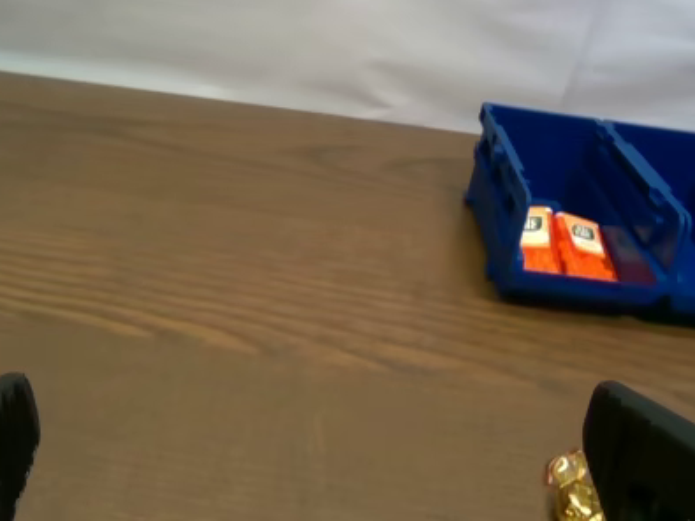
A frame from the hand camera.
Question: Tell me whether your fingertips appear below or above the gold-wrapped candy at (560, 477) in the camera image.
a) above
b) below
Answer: a) above

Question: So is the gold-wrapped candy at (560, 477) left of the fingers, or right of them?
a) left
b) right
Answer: b) right

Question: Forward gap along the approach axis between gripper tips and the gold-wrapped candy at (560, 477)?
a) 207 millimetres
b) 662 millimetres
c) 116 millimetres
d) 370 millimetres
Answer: c) 116 millimetres

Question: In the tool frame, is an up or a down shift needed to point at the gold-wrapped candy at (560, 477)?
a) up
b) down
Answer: b) down

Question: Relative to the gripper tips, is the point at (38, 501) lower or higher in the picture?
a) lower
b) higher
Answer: a) lower

